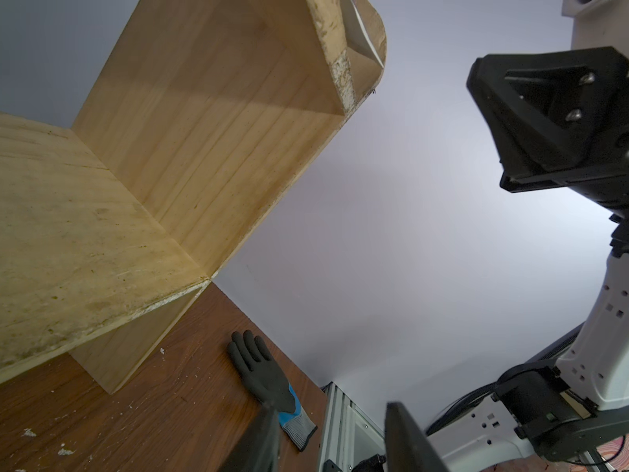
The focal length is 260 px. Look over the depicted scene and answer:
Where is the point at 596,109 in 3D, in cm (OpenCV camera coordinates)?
(16.8, -7.0, 15.3)

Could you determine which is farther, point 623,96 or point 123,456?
point 123,456

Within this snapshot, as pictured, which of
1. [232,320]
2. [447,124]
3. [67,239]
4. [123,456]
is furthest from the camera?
[232,320]

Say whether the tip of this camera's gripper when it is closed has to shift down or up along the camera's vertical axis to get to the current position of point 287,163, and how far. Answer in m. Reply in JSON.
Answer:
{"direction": "up", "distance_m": 0.116}

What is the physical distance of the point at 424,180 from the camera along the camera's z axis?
21.01 inches

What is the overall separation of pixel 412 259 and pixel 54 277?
550 mm

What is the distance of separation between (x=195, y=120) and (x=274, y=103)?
0.247 feet

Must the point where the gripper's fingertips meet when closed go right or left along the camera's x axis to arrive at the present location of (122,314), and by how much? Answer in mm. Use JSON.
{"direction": "left", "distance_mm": 135}

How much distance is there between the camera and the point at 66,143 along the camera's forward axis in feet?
0.866

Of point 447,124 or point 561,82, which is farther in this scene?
point 447,124

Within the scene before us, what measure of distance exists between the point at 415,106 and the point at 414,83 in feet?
0.120

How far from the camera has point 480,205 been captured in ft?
1.722

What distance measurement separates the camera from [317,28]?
0.120 meters

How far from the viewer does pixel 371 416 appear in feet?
2.177

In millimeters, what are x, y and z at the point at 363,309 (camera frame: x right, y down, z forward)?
(119, 165, 612)

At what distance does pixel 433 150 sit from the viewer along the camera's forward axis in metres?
0.521

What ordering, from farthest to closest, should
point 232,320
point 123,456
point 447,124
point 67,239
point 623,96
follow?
point 232,320 > point 447,124 > point 123,456 > point 67,239 > point 623,96

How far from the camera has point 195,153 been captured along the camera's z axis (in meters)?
0.259

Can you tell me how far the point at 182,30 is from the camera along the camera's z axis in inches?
9.63

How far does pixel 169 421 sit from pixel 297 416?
0.235 metres

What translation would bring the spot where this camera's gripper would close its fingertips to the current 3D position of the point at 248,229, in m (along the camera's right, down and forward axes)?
(-0.069, -0.061, 0.170)

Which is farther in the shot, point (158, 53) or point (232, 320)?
point (232, 320)

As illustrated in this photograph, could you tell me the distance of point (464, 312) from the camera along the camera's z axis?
57.3 centimetres

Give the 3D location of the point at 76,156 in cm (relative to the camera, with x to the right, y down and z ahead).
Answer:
(-21.6, -6.7, 26.2)

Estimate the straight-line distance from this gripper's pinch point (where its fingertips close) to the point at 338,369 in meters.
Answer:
0.624

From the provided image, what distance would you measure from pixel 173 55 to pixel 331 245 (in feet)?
1.369

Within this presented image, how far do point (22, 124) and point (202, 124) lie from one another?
14.3 centimetres
